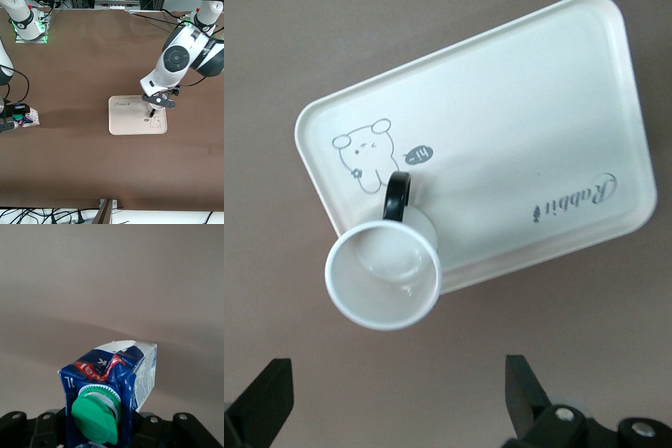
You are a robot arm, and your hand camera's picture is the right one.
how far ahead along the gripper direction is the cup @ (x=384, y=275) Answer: 8.7 inches
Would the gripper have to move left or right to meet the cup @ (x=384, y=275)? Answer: Left
